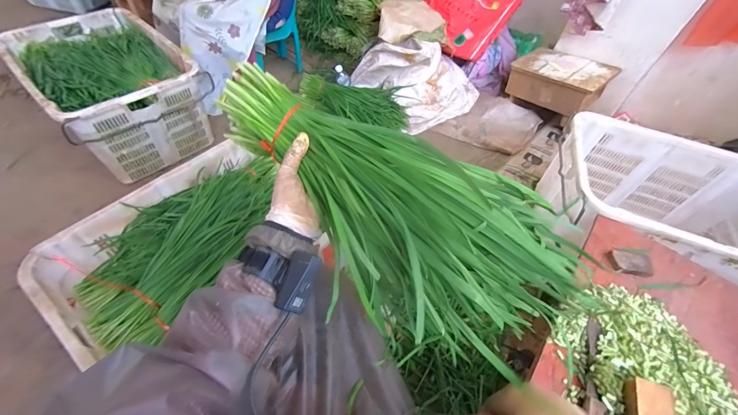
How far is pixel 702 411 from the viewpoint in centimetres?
56.9

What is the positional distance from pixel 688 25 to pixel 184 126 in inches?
81.00

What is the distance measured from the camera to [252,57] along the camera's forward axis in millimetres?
1494

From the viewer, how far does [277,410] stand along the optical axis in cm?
43.2

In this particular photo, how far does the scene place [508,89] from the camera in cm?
165.4

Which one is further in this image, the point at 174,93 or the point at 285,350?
the point at 174,93

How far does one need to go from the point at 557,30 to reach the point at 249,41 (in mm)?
1583

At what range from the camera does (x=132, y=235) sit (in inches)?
31.62

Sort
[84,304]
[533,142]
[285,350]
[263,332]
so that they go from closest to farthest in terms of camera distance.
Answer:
[263,332] → [285,350] → [84,304] → [533,142]

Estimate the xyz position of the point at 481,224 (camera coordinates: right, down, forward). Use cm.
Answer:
(12.3, 1.9, 35.4)

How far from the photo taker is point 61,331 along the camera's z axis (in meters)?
0.613

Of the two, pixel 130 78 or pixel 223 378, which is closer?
pixel 223 378

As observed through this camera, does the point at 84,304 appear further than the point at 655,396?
Yes

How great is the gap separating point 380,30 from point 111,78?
1058mm

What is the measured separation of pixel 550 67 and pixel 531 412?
1647 mm

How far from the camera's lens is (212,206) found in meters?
0.814

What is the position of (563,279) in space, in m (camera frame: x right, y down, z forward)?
(0.204, 0.076, 0.339)

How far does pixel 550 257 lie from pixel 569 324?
0.408 m

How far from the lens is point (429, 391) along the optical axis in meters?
0.849

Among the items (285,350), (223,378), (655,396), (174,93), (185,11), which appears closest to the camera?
(223,378)

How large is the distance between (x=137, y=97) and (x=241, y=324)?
42.95 inches

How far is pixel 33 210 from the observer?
117.6 centimetres

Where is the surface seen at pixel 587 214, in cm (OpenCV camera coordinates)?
(57.8, 1.9, 85.7)
